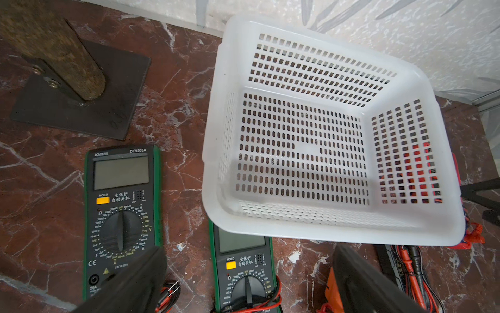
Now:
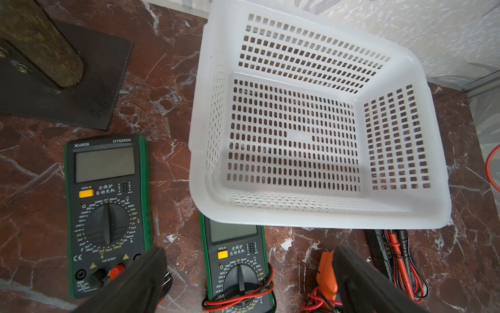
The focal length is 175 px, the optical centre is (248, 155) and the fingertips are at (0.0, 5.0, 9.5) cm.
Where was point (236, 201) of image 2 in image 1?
[245, 211]
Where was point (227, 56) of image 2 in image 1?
[239, 72]
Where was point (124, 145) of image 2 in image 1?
[140, 154]
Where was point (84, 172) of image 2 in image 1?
[102, 179]
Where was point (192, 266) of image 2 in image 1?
[200, 276]
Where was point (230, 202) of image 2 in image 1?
[239, 212]
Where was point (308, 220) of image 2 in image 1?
[316, 233]
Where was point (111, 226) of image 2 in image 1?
[124, 233]
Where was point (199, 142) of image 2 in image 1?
[213, 154]
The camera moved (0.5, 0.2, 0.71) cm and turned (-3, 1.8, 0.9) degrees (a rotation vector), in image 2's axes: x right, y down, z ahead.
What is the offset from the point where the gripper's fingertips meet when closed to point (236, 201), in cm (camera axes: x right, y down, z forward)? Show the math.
Match in image 1: (245, 211)
Lens distortion: small
Corrected for the turn = (245, 211) rotated by (3, -1.8, -0.9) degrees = (240, 201)
Disparity in x = 240 - 236 = 4 px, too small to triangulate
Depth by eye ≈ 18.7 cm
Right of the camera ≈ -1.3 cm
Down from the camera ≈ 4.6 cm
Offset = (right, down, depth) - fingertips = (-1.3, 4.6, 18.7) - (0.0, 5.0, 9.5) = (-1.3, -0.4, 9.2) cm
Between the fingers? no
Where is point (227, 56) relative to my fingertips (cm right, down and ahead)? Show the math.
Match in image 1: (239, 72)
Lens distortion: small
Corrected for the turn = (239, 72) rotated by (3, -1.8, -0.9) degrees = (232, 60)
Disparity in x = 232 - 227 = 5 px, too small to triangulate
Depth by eye ≈ 27.7 cm
Right of the camera ≈ -3.3 cm
Down from the camera ≈ -14.6 cm
Offset = (right, down, depth) - fingertips = (-3.3, -14.6, 27.7) - (0.0, 5.0, 9.5) = (-3.3, -19.6, 18.2) cm
Between the fingers? no
